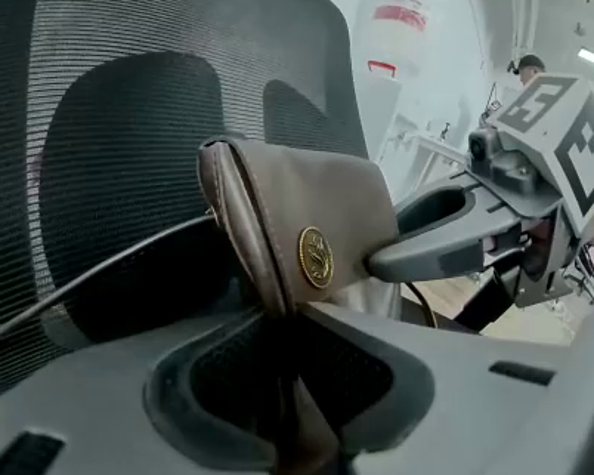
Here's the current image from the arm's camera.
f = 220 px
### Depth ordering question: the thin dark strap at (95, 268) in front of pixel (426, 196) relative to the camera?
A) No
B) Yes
B) Yes

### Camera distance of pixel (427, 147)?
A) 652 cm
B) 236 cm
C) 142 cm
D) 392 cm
C) 142 cm

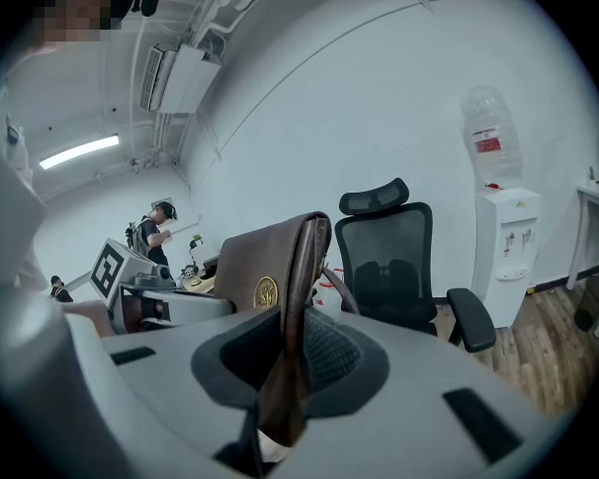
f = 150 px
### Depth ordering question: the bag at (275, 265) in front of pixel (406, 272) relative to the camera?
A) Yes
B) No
A) Yes

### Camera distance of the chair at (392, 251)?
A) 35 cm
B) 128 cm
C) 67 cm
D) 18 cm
C) 67 cm

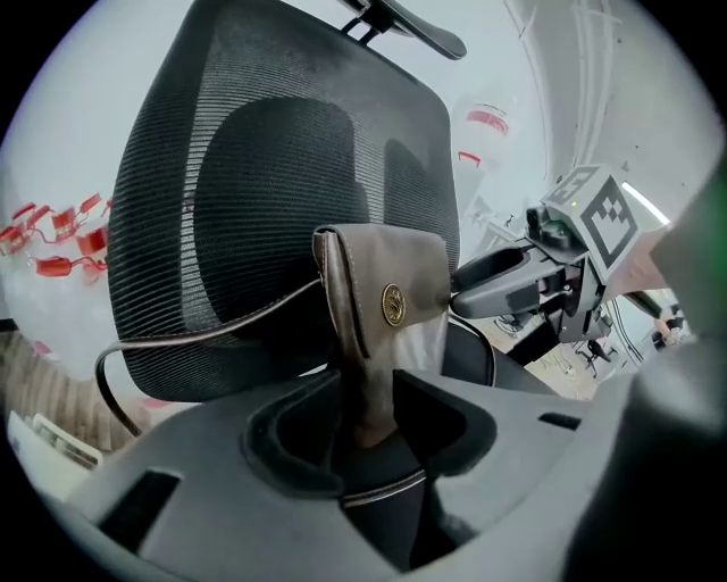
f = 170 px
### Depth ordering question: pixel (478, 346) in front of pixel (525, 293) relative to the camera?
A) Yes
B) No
B) No

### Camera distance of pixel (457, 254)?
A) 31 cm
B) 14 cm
A) 31 cm

